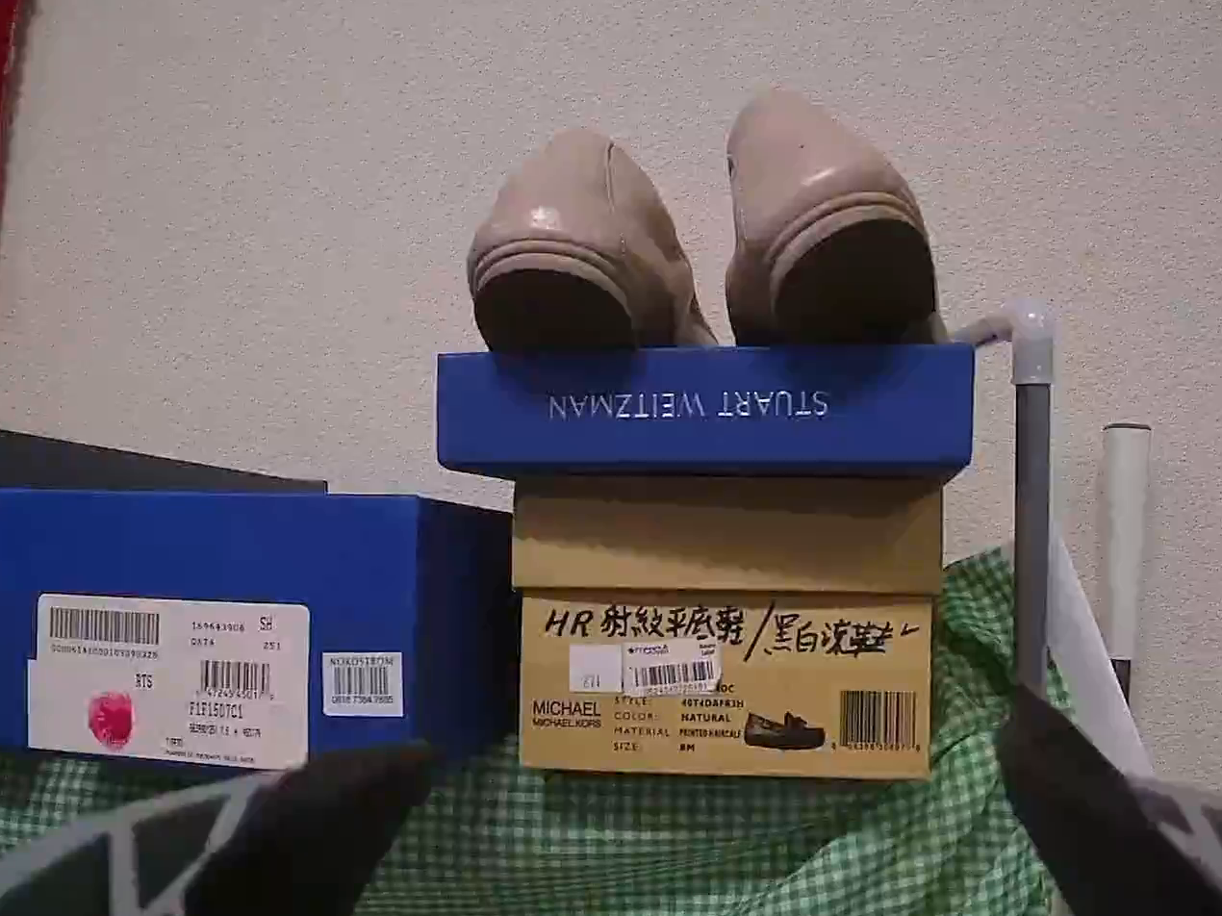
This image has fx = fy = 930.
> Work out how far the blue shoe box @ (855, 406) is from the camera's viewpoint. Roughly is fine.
Depth: 27 centimeters.
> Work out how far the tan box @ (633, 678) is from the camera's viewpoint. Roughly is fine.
Depth: 32 centimeters.
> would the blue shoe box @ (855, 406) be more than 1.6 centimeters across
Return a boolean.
True
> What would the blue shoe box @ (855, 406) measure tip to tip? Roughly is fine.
close to 17 centimeters
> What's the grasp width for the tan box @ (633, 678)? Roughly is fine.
About 6 centimeters.
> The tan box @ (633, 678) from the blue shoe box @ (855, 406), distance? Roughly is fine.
Roughly 12 centimeters.
